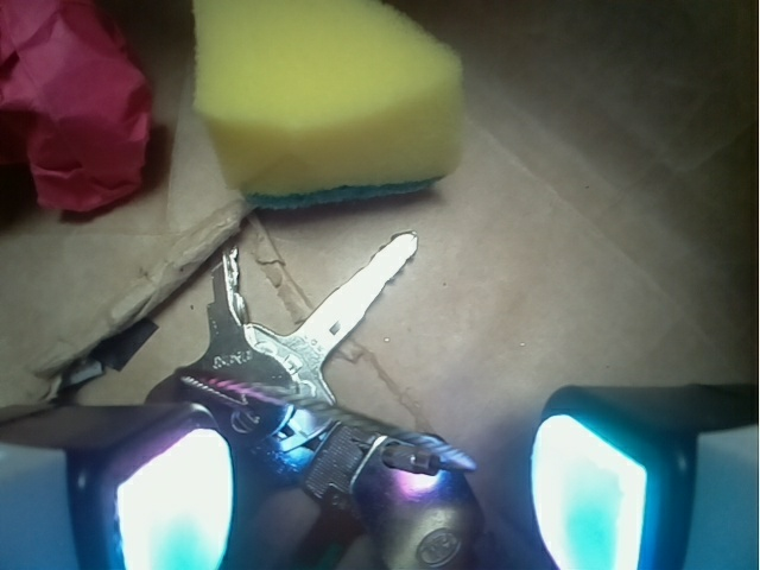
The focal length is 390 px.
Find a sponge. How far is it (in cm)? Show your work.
Pixel: (328, 100)
Opposite edges: (195, 103), (462, 103)
Span in the image = 462 − 195 = 267 px
Actual span ≈ 4.6 cm
Depth = focal length × actual span / span in the image = 390 × 4.6 / 267 = 6.7 cm
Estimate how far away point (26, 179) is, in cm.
9.0
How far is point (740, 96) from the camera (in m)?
0.071
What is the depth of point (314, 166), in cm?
7.1
